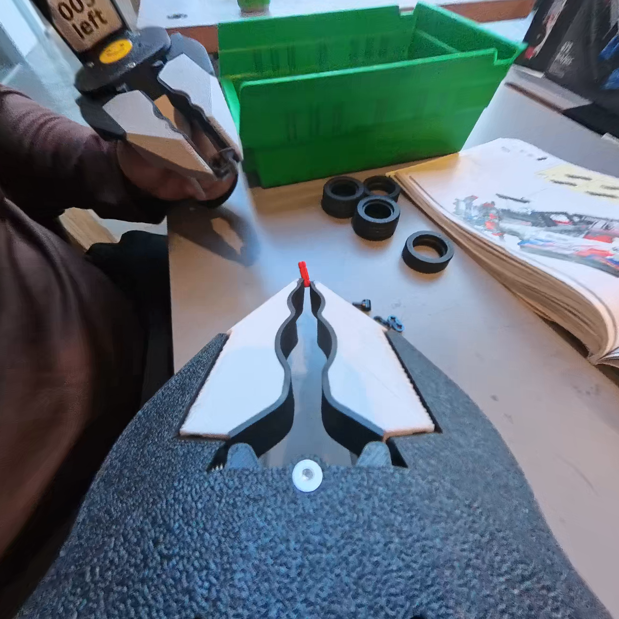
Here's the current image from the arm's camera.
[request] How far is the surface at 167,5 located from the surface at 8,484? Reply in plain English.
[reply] The estimated distance from the surface at 8,484 to the surface at 167,5 is 0.751 m.
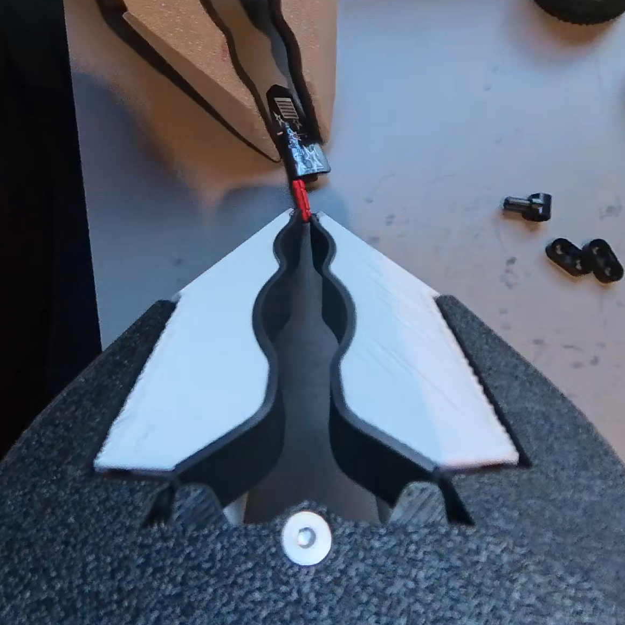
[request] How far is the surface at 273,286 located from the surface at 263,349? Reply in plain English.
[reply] The estimated distance from the surface at 263,349 to the surface at 273,286 is 0.021 m.
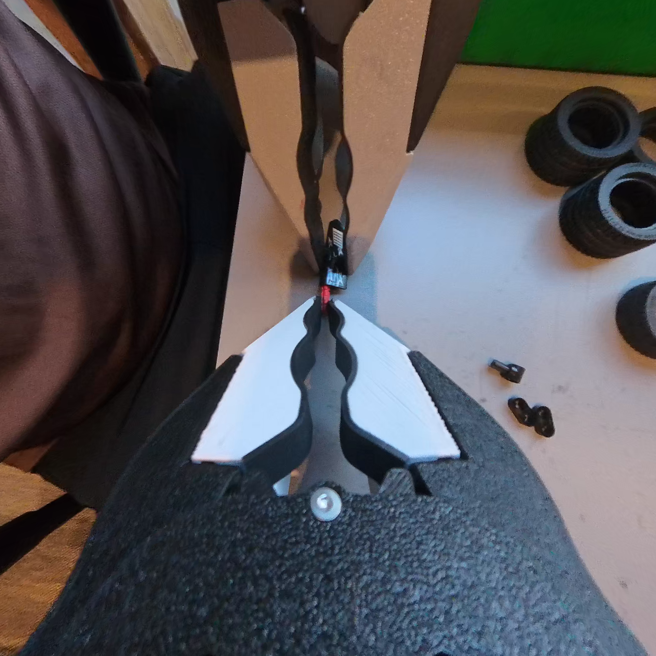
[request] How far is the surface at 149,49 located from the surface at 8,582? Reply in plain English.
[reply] The estimated distance from the surface at 8,582 to the surface at 149,49 is 1.389 m.
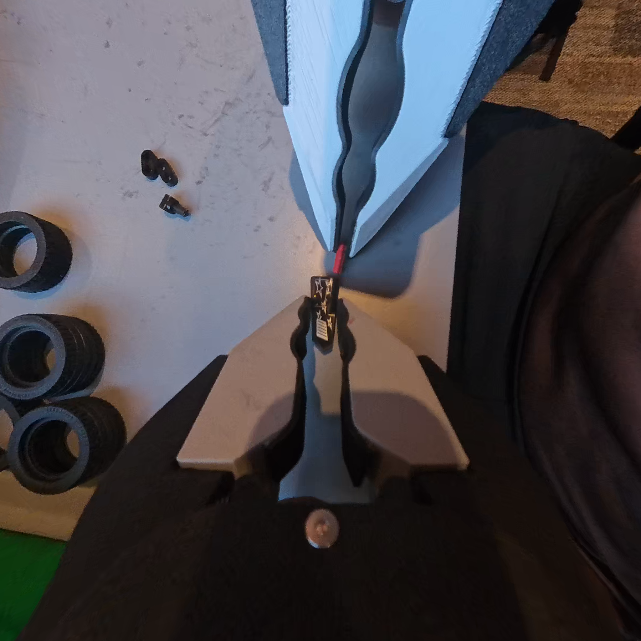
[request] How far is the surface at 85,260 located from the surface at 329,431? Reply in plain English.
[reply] The estimated distance from the surface at 329,431 to the surface at 85,260 is 0.169 m.
